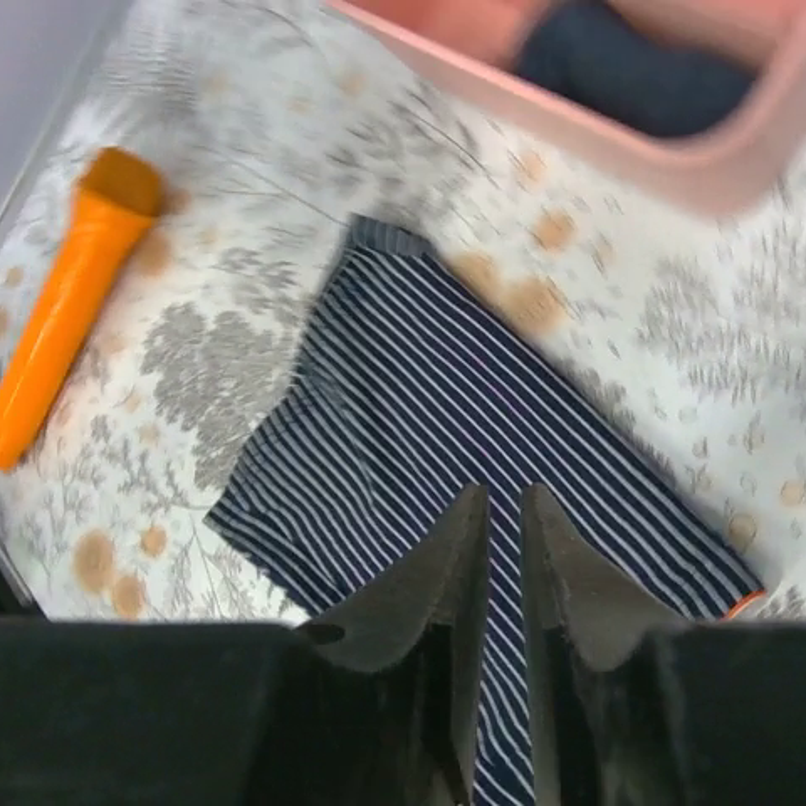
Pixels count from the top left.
**Question:** how much to nudge the hand left or right for the cloth @ (429, 407)
**Answer:** left 3.9 cm

**Question:** Say whether the arm needs to shift left or right to align with the pink tray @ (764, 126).
**Answer:** right

**Question:** Robot, how far forward along the gripper's axis is the pink tray from your fingertips?
**Answer:** 14.8 cm

**Question:** Project the fingertip-to-cloth @ (429, 407) vector onto the approach axis: how long is it?
**Answer:** 15.4 cm

